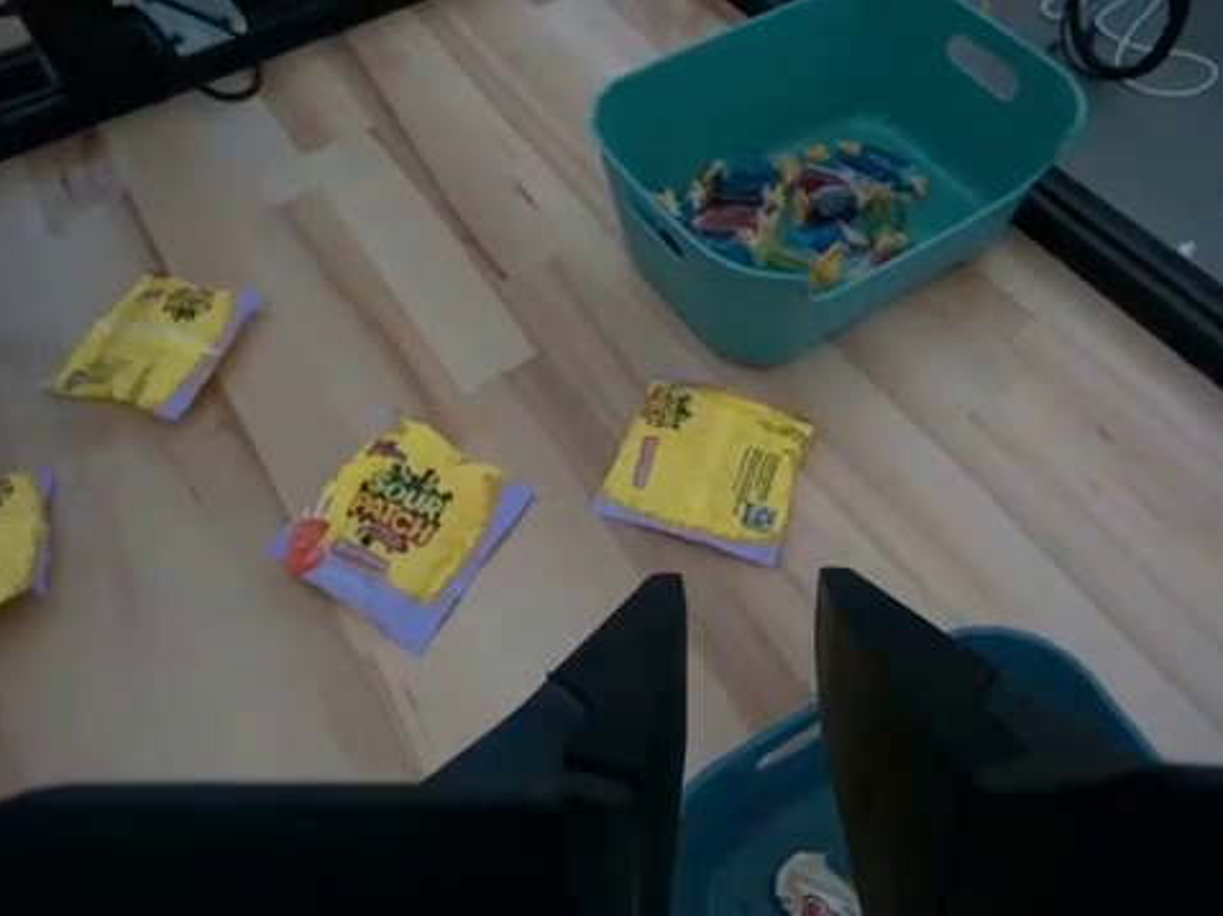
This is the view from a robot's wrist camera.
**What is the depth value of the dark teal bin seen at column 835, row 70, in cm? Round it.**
45 centimeters

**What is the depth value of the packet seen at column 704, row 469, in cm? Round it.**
36 centimeters

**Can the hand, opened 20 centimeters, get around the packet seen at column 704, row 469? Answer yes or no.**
Yes

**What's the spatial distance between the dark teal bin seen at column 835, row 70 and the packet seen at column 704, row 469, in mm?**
245 millimeters

